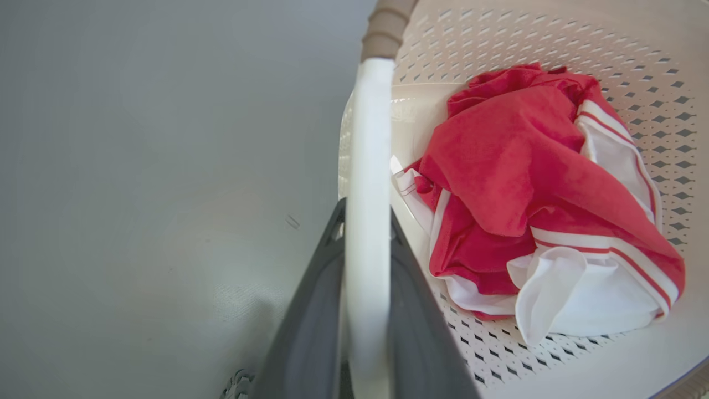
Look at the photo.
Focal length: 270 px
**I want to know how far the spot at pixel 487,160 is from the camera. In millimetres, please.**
About 169 millimetres.

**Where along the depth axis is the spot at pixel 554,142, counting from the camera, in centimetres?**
About 15.9 centimetres.

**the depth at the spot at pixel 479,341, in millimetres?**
About 184 millimetres.

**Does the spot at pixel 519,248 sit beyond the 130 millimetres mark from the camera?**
Yes.

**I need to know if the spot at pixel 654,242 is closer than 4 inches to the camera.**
No.

